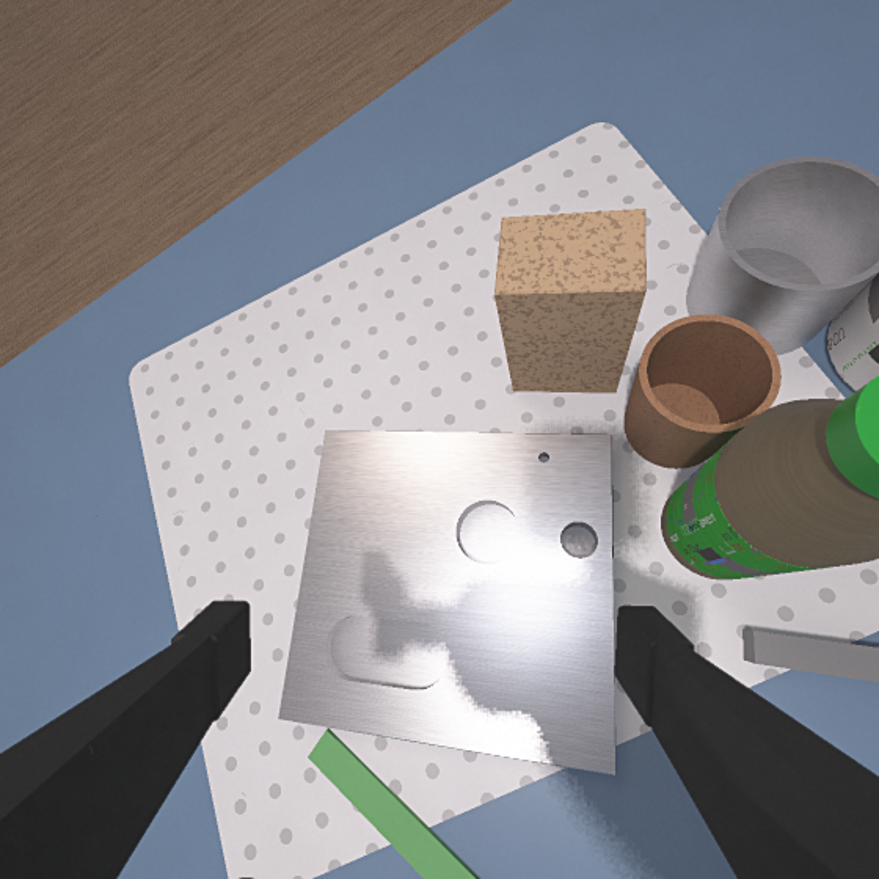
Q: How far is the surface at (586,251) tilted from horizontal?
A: 0°
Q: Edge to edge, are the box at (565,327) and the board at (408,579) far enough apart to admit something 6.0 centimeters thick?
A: No
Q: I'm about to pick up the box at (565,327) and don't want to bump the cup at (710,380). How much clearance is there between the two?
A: 0.7 centimeters
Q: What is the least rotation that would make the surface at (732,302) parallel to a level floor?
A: 90°
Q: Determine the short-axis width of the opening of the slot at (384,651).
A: 3.2 centimeters
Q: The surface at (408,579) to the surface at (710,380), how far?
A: 19.1 centimeters
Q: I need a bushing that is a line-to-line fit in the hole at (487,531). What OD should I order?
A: 3.4 centimeters
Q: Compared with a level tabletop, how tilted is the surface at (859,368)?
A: 90°
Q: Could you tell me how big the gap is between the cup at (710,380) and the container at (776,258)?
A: 2.5 centimeters
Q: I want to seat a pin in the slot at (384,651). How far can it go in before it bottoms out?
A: 0.7 centimeters
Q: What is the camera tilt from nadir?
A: 22°
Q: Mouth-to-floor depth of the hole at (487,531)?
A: 1.4 centimeters
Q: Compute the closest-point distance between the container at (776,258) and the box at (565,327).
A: 4.2 centimeters
